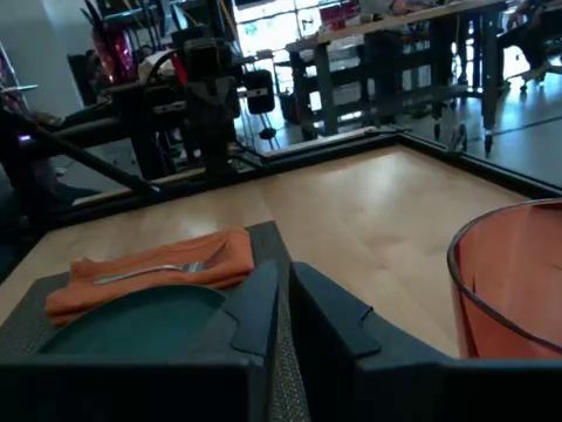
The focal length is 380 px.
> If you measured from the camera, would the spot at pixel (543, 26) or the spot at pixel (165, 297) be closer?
spot at pixel (165, 297)
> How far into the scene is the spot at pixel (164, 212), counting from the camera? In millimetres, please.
693
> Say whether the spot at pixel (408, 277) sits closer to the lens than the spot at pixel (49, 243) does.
Yes
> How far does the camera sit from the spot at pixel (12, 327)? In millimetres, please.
415
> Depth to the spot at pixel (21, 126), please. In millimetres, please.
655
